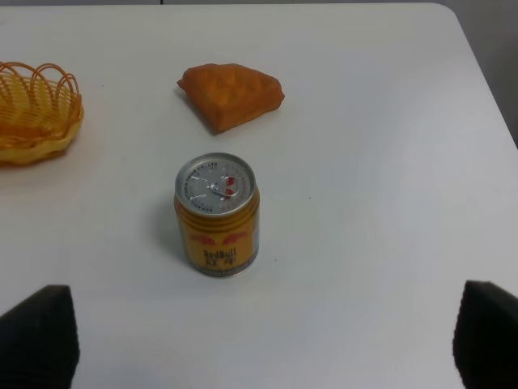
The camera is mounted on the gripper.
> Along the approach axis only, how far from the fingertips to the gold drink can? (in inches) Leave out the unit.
8.5
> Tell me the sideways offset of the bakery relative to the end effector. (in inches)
left 0.8
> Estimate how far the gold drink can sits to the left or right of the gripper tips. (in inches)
left 1.0
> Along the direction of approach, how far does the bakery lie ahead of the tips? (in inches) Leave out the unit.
15.7
